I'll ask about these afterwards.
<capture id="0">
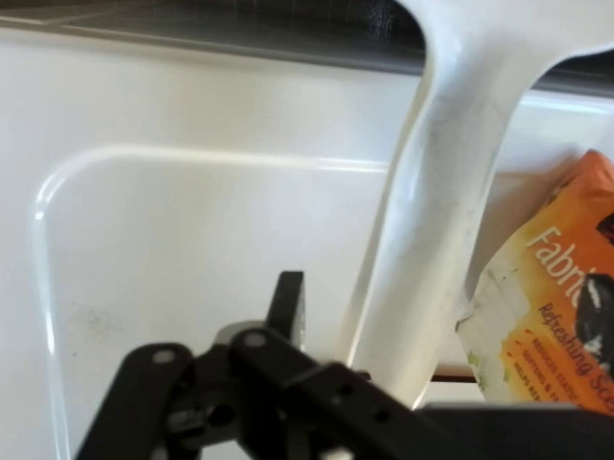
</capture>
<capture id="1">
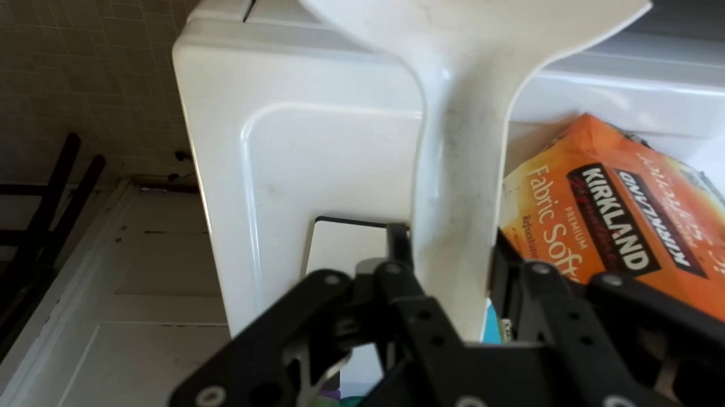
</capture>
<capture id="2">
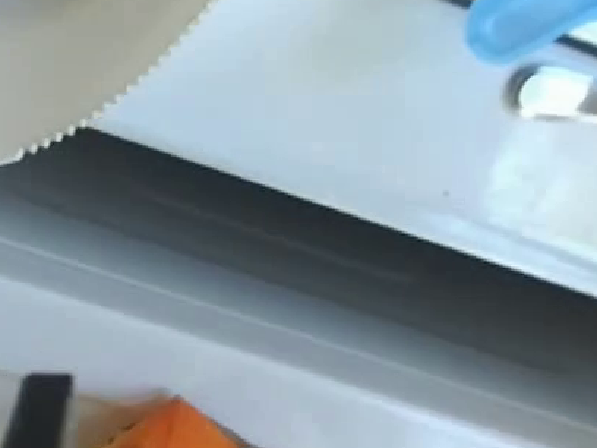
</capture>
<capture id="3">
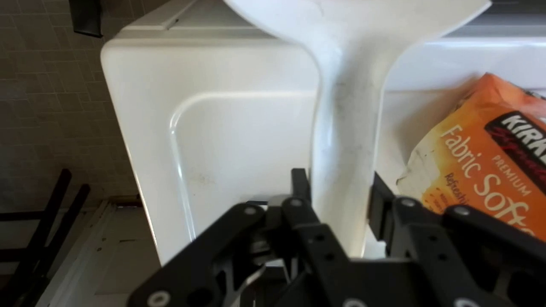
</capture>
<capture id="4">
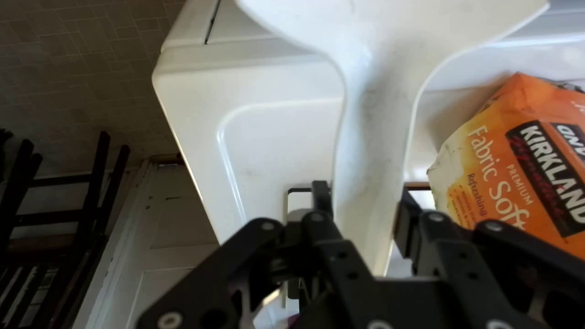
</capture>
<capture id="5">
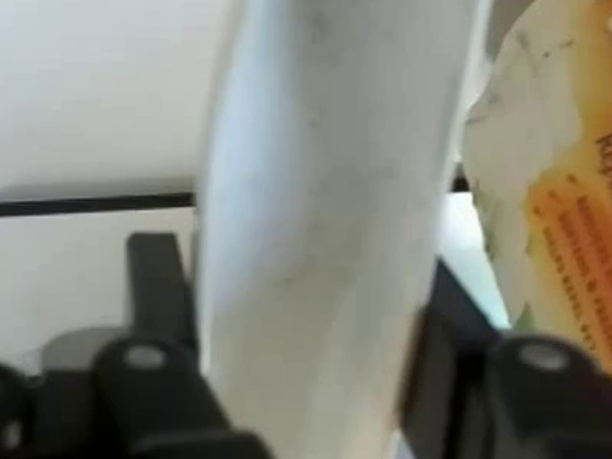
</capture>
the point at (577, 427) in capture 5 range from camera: 4.7 in
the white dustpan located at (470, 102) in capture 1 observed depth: 5.9 in
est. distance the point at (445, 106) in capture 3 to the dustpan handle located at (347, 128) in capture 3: 5.5 in
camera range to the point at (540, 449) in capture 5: 4.3 in
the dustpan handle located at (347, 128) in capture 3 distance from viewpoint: 6.0 in
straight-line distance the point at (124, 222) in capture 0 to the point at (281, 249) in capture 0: 2.6 in
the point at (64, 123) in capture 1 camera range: 52.4 in
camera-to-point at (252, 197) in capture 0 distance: 8.6 in
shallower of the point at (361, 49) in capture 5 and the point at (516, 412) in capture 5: The point at (516, 412) in capture 5
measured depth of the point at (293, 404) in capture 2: 17.2 in
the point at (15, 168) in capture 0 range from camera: 7.8 in
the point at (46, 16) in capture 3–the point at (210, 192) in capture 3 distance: 44.5 in
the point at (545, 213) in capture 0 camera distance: 8.6 in
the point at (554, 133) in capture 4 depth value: 8.3 in
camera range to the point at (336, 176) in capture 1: 12.8 in
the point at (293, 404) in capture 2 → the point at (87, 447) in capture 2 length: 3.4 in
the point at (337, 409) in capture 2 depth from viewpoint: 17.4 in
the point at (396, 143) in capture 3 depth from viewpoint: 10.5 in
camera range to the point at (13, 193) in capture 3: 54.9 in
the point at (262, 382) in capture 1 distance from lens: 3.3 in
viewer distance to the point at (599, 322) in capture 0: 5.5 in
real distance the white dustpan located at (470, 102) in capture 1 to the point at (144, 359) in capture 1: 47.5 in
